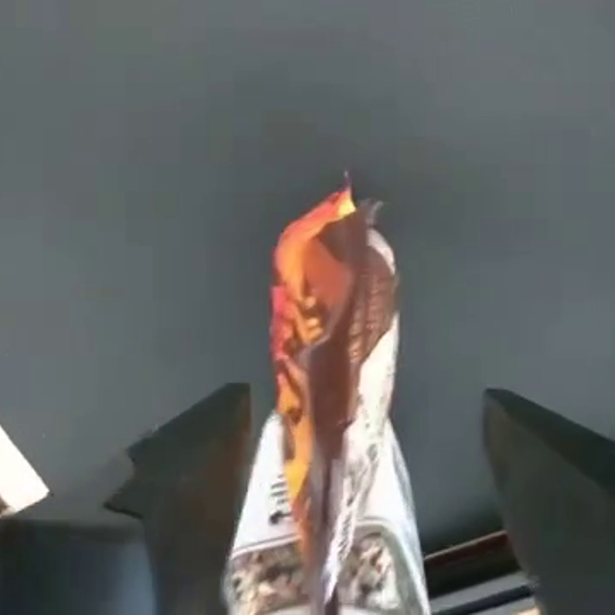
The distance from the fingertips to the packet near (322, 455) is 17 mm.
